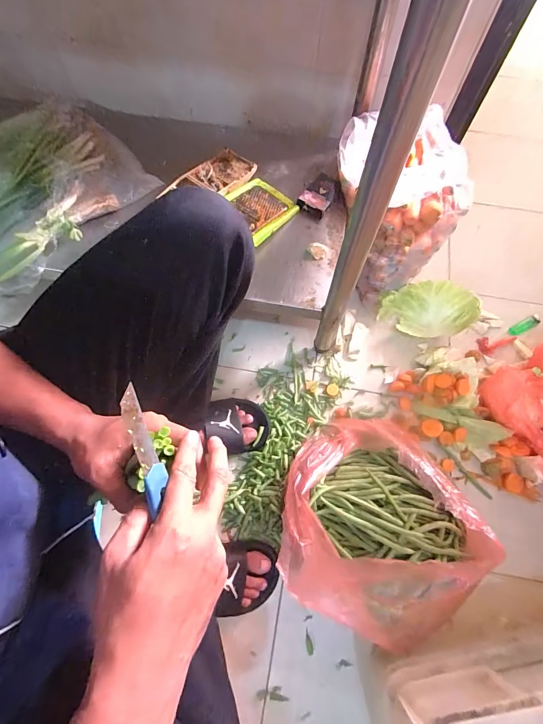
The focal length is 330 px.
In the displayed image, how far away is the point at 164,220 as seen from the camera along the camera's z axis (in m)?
0.331

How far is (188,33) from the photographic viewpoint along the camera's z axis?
0.729m

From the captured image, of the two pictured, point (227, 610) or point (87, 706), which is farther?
point (227, 610)

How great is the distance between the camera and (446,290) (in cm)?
75.1

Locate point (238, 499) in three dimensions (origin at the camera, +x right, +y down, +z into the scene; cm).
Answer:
(-6.2, 26.1, 63.0)

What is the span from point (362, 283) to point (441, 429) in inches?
14.40

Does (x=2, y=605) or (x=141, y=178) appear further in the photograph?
(x=141, y=178)

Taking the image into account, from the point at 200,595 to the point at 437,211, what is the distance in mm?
699

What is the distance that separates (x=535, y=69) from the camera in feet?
3.316

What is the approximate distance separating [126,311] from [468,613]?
2.386 feet

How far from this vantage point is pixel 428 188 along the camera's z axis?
58.9 cm

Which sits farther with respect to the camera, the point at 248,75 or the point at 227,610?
the point at 248,75

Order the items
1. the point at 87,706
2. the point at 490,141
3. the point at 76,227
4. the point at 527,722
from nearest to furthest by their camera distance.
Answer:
the point at 87,706
the point at 527,722
the point at 76,227
the point at 490,141

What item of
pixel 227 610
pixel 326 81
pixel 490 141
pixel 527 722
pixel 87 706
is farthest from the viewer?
pixel 490 141

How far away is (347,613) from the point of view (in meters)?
0.480

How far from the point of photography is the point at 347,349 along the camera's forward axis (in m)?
0.761

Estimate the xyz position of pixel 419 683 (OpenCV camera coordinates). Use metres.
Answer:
(0.199, 0.434, 0.448)

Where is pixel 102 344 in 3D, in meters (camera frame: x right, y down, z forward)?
(-0.200, -0.020, 0.394)

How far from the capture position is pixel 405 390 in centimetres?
72.4

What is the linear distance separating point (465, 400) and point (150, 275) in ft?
2.119

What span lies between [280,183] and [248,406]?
498 millimetres

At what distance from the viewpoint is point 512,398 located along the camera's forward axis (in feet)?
2.139

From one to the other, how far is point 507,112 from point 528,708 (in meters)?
1.513
